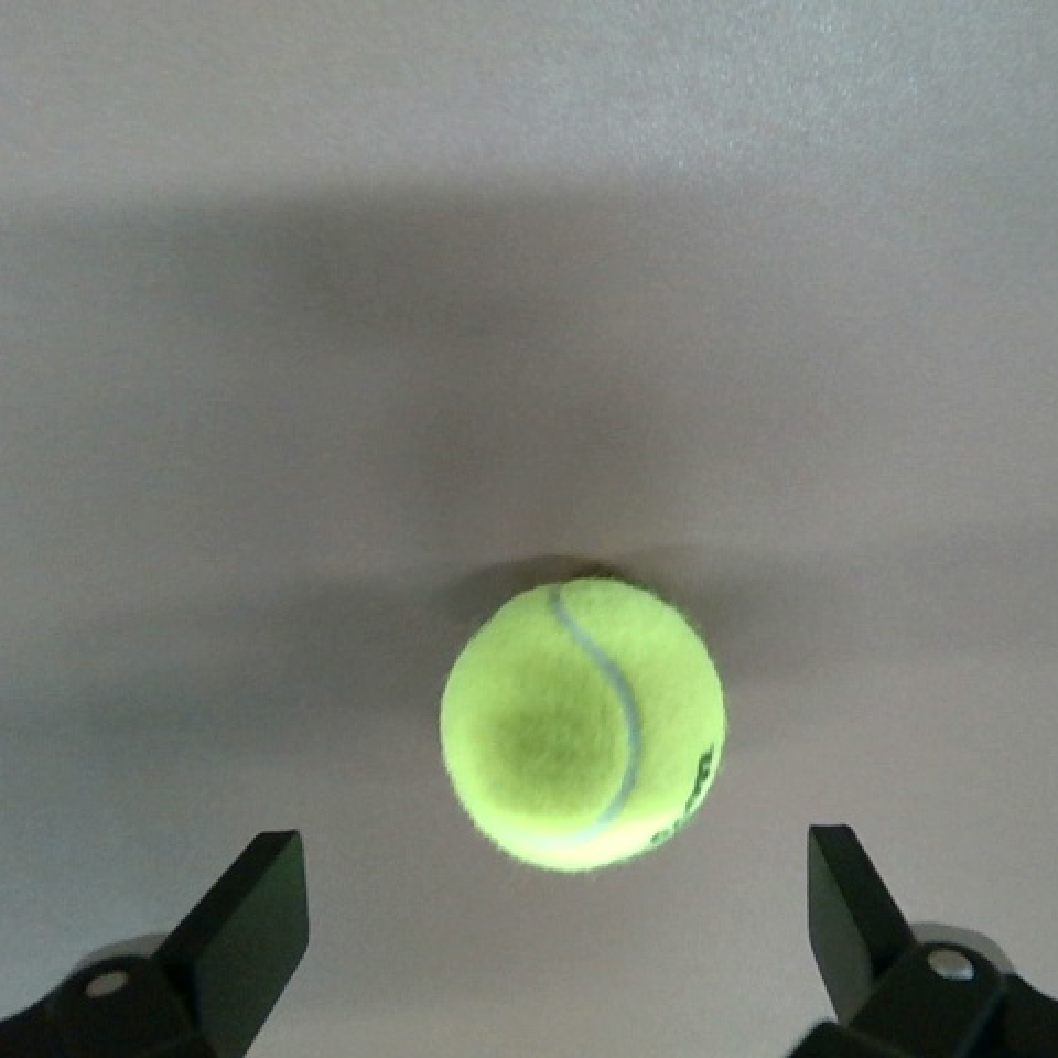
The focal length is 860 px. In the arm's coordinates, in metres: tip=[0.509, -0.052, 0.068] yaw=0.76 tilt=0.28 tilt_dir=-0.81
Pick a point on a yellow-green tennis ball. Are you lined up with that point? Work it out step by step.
Yellow-green tennis ball: at (580, 699)
Going straight down, the gripper lands at: (560, 786)
Gap right in the image ~ 0.005 m
Gap up in the image ~ 0.016 m
Image right, in the arm's axes = (cos(yaw), sin(yaw)) = (cos(0.76), sin(0.76)) = (0.725, 0.689)
Image up, in the arm's axes = (-sin(yaw), cos(yaw)) = (-0.689, 0.725)
Move = gap right * image right + gap up * image up = 0.005 * (0.725, 0.689) + 0.016 * (-0.689, 0.725) = (-0.007, 0.015) m
New position = tip + move = (0.509, -0.052) + (-0.007, 0.015) = (0.502, -0.037) m
Distance to move = sqrt((-0.007)**2 + 0.015**2) = 0.017 m
Lined up (within 0.02 m)? 0.017 < 0.02, so yes
